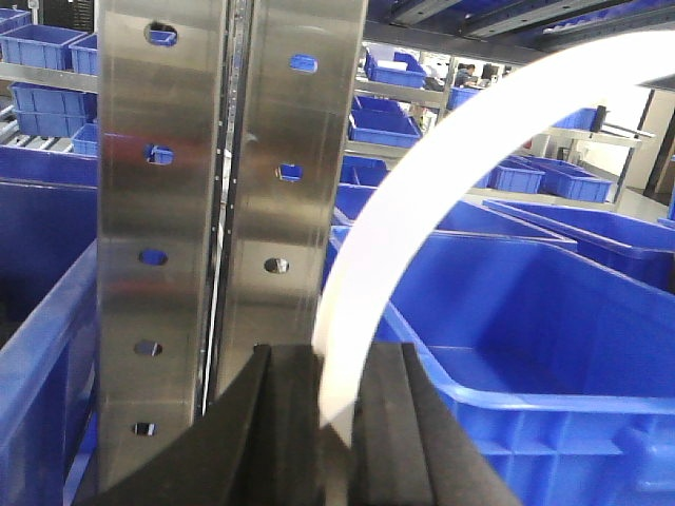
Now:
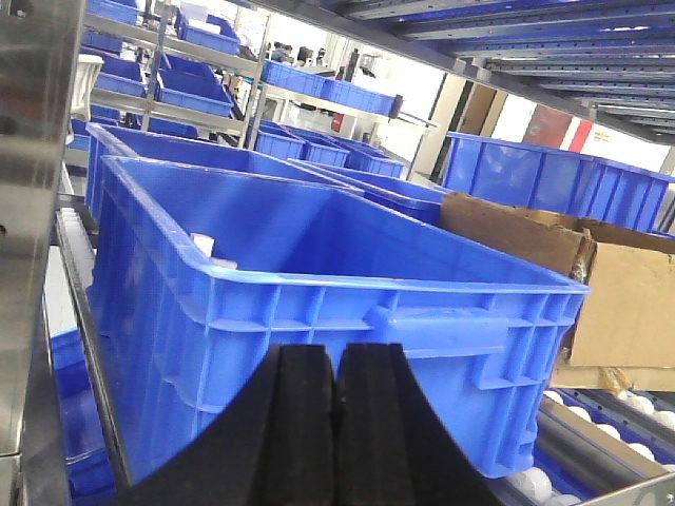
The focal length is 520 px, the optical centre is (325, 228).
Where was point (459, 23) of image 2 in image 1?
out of view
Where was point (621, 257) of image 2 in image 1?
out of view
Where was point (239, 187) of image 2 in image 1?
[442, 248]
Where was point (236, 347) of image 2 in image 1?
hidden
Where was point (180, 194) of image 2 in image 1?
hidden
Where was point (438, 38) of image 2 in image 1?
hidden
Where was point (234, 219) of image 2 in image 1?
[438, 278]
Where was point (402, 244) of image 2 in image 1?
[633, 314]
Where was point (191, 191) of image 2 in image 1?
hidden
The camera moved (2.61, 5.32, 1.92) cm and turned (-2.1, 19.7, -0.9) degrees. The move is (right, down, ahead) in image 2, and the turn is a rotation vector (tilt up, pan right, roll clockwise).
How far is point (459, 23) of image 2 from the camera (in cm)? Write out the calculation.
Same point in image 1: out of view, so can't triangulate
Estimated depth ~ 93.5 cm
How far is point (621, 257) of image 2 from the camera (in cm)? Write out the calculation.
Same point in image 1: out of view, so can't triangulate
Estimated depth ~ 63.9 cm
